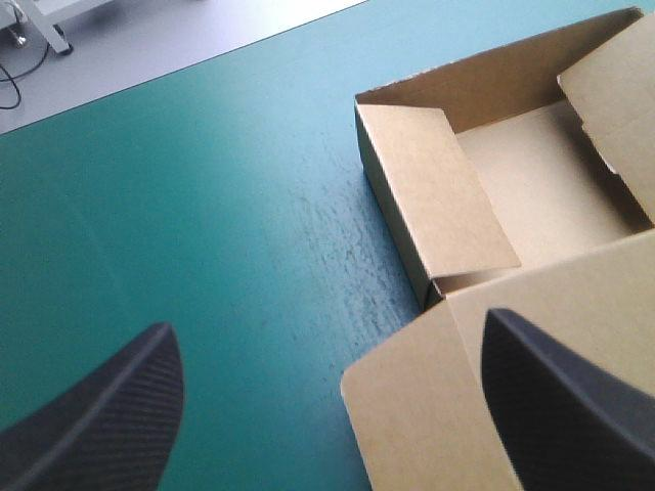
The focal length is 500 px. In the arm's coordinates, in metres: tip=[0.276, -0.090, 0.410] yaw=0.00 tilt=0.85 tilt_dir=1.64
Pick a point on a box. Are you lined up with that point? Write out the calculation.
Box: at (531, 194)
Spot straight below the gripper: (360, 450)
Error right in the picture ≈ 0.183 m
Error up in the picture ≈ 0.227 m
Picture right, in the arm's axes = (cos(yaw), sin(yaw)) = (cos(0.00), sin(0.00)) = (1.000, 0.000)
Picture up, in the arm's axes = (-sin(yaw), cos(yaw)) = (0.000, 1.000)
Move = error right × picture right + error up × picture up = 0.183 × (1.000, 0.000) + 0.227 × (0.000, 1.000) = (0.183, 0.227) m
New position = tip + move = (0.276, -0.090) + (0.183, 0.227) = (0.459, 0.137) m
Distance to move = √(0.183² + 0.227²) = 0.292 m
Lined up (within 0.02 m)? 0.292 ≥ 0.02, so no
